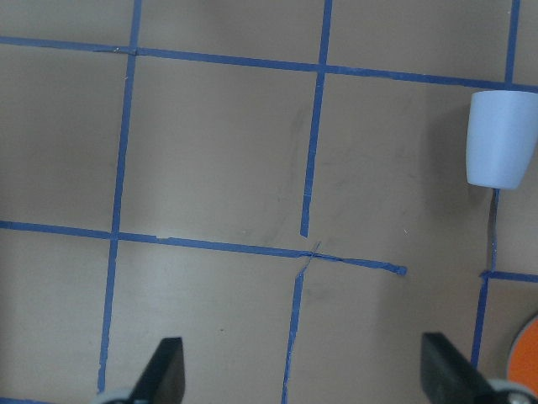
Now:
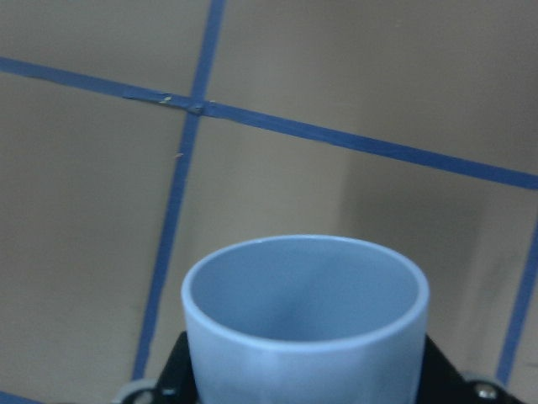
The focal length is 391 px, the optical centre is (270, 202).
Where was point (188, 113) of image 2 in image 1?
[129, 55]
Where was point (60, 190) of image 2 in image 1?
[64, 106]
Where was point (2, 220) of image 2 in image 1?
[34, 127]
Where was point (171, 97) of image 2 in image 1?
[118, 47]
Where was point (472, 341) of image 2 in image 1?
[294, 156]
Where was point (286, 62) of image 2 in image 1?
[177, 22]
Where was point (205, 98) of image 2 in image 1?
[137, 45]
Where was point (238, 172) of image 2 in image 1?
[160, 83]
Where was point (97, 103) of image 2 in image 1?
[79, 55]
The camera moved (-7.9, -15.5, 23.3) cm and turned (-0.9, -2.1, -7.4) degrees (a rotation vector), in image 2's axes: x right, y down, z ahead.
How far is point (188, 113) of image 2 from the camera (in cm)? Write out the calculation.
Same point in image 1: (129, 55)
Lens distortion: small
Corrected for the turn = (129, 55) rotated by (0.9, 2.1, 7.4) degrees = (164, 34)
Shift in y = 34 - 113 = -79 px
Pixels from centre = 34 - 202 = -168 px
Depth = (focal length · move down - pixels from centre · move ahead) / shift = (391 · (-15.5) - (-168) · 23.3) / (-79) = (-6060.5 - (-3914.4)) / (-79) = -2146.1 / (-79) = 27.2 cm
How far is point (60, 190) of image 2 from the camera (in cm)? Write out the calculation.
Same point in image 1: (64, 106)
Lens distortion: small
Corrected for the turn = (64, 106) rotated by (0.9, 2.1, 7.4) degrees = (95, 77)
Shift in y = 77 - 190 = -113 px
Pixels from centre = 77 - 202 = -125 px
Depth = (focal length · move down - pixels from centre · move ahead) / shift = (391 · (-15.5) - (-125) · 23.3) / (-113) = (-6060.5 - (-2912.5)) / (-113) = -3148 / (-113) = 27.9 cm
